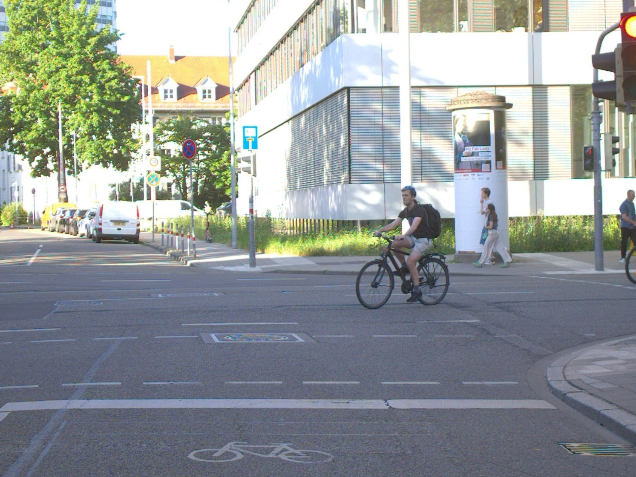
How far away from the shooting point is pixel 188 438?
9743 mm

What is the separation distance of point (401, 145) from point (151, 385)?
1379 inches

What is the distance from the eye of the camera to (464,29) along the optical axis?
52.0 meters

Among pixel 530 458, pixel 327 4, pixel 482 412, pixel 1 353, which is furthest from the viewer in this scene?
pixel 327 4

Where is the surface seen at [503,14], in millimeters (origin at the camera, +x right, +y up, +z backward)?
(6041, 7244, -47566)

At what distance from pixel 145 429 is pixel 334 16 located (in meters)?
44.5

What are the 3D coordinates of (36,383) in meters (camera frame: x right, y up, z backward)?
(-2.51, -1.28, -13.00)

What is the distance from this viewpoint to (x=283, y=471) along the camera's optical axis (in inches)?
340

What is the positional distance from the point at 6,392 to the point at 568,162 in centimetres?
3739

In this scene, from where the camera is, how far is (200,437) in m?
9.88

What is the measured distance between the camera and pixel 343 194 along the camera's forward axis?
50.6 m

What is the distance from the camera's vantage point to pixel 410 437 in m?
10.1

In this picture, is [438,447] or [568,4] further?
[568,4]

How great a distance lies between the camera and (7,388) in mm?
12677

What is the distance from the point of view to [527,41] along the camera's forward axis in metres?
47.5

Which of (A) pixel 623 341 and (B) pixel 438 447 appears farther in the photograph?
(A) pixel 623 341

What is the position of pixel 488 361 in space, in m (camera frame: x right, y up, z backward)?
(1.70, -1.23, -14.64)

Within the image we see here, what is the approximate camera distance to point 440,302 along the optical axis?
73.2 feet

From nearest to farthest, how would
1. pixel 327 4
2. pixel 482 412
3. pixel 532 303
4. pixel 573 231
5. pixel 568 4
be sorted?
1. pixel 482 412
2. pixel 532 303
3. pixel 573 231
4. pixel 568 4
5. pixel 327 4

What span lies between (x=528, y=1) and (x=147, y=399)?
143ft

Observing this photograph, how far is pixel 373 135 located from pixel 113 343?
31479mm

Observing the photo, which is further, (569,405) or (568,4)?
(568,4)

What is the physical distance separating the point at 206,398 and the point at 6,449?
2.62m
